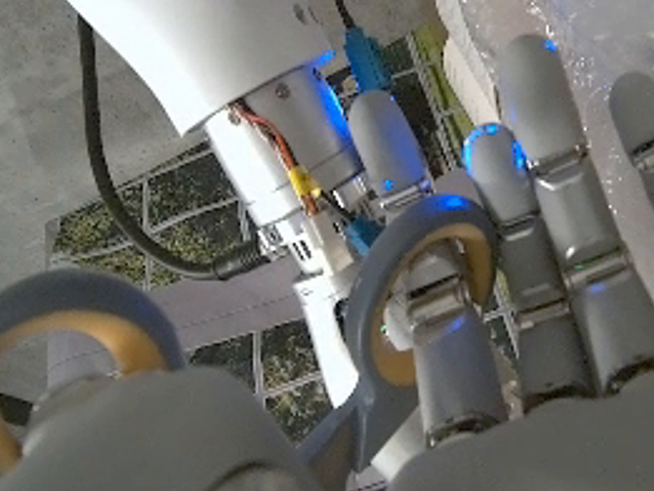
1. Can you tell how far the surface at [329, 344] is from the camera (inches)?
The camera is 10 inches from the surface at [329, 344].
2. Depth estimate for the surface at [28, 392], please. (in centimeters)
Around 195 centimeters.
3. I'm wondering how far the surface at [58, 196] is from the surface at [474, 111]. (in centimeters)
I get 102 centimeters.
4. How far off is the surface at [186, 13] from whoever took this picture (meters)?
0.22 meters or so.
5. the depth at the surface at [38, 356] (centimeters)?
The surface at [38, 356] sits about 182 centimeters away.
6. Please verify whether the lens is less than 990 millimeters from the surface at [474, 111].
yes
